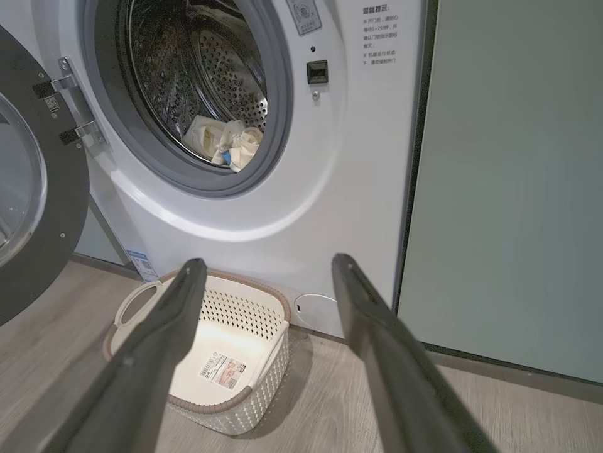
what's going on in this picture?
a gripper is reaching toward an open front-loading washing machine with some light-coloured fabric in the drum and an empty-looking basket on the floor in front of it.
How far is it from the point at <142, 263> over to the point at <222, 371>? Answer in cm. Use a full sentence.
The segment joining the point at <142, 263> and the point at <222, 371> has a length of 32.0 cm.
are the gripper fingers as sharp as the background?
no, they're blurrier
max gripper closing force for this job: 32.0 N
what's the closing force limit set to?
the closing force limit is 32.0 N.
